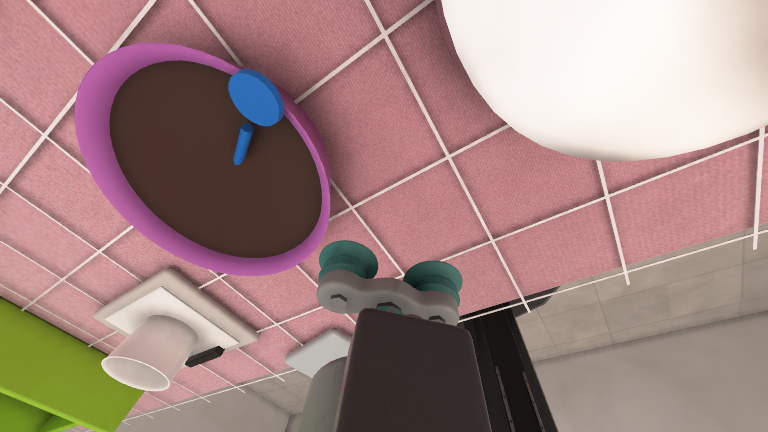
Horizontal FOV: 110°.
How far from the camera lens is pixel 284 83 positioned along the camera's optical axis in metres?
0.314

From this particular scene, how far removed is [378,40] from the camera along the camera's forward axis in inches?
10.95

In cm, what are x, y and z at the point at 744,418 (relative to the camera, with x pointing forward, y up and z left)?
(119.6, -89.1, -158.6)

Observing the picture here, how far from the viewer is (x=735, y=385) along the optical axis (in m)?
1.278

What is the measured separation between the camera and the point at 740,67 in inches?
6.18

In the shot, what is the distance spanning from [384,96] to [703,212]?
17.41 inches

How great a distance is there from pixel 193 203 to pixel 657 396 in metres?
2.155

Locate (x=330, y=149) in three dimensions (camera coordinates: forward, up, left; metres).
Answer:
(0.353, 0.086, 0.069)

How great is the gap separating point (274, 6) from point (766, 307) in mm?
2451

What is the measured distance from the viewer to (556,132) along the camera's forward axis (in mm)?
184

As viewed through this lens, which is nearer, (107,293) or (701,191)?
(701,191)

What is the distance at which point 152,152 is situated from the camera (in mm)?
330

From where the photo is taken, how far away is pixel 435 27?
0.900ft

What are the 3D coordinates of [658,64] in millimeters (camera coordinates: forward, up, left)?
(159, 89, -161)

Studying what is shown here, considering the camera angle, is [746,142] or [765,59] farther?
[746,142]

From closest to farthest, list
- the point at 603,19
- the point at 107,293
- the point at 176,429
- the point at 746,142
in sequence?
the point at 603,19 → the point at 746,142 → the point at 107,293 → the point at 176,429

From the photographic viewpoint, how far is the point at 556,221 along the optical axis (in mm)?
383

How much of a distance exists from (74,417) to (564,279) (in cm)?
105.7

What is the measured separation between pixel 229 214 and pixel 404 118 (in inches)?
10.47

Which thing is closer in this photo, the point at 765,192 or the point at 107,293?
the point at 765,192

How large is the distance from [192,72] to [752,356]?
2382 millimetres

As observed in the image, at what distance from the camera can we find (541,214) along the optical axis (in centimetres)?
37.9

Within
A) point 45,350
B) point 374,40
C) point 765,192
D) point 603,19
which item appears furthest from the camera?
point 45,350
